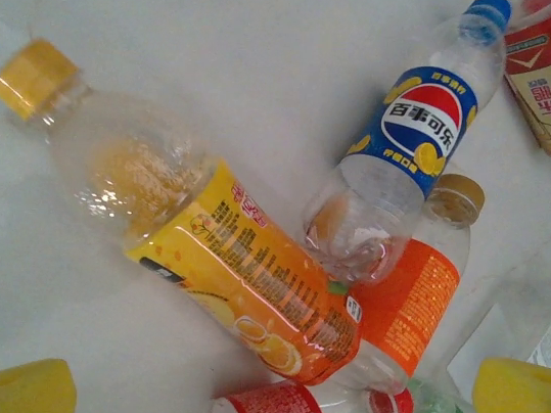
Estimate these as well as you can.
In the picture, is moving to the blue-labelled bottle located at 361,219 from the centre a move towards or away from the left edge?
Away from.
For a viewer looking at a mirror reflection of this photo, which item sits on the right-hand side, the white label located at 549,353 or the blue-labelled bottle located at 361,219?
The blue-labelled bottle.
